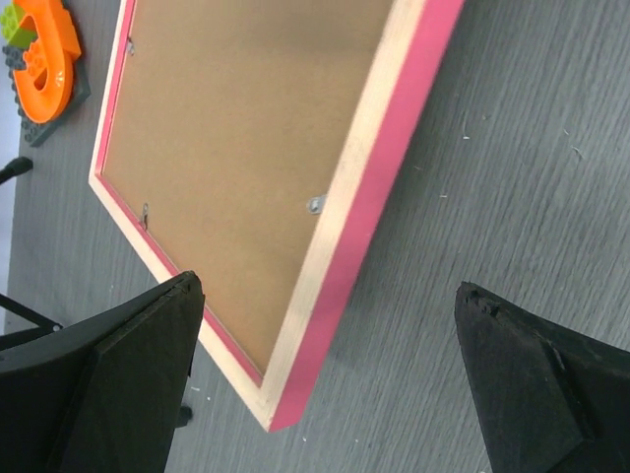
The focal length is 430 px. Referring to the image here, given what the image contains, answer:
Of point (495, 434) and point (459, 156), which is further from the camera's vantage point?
point (459, 156)

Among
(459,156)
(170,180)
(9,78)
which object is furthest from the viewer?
(9,78)

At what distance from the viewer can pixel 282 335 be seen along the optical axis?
20.6 centimetres

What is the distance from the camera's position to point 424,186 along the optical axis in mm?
250

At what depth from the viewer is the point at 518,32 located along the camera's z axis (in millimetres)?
215

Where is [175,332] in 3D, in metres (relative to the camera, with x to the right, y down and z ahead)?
(-0.040, 0.028, 0.124)

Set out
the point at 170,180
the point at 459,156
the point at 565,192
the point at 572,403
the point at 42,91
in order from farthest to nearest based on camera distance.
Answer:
the point at 42,91 → the point at 170,180 → the point at 459,156 → the point at 565,192 → the point at 572,403

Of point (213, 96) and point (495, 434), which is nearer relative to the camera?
point (495, 434)

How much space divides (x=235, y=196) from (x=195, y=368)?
0.661ft

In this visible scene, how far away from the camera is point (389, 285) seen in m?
0.267

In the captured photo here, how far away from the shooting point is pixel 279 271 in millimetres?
217

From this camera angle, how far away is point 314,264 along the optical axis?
7.46 inches

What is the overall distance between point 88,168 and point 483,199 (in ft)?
1.318

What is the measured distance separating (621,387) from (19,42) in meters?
0.597

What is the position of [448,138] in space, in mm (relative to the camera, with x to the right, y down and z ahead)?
(77, -56, 240)

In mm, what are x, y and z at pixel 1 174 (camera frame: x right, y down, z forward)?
(-350, -69, 491)

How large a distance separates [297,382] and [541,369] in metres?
0.139

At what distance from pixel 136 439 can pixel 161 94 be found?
0.276 meters

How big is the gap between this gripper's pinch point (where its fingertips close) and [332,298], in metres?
0.045

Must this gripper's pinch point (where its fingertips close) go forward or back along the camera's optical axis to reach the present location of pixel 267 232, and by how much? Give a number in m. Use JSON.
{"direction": "forward", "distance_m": 0.076}

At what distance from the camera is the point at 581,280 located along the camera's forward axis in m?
0.207

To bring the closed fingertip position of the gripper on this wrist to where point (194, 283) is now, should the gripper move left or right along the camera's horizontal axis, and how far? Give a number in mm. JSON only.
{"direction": "left", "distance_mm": 44}

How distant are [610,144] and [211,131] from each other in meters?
0.219

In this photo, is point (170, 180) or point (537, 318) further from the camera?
point (170, 180)

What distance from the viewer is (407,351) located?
0.263m

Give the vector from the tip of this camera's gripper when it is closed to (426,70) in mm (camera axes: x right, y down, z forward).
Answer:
(38, -82, 11)

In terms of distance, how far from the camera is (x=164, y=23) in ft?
1.059
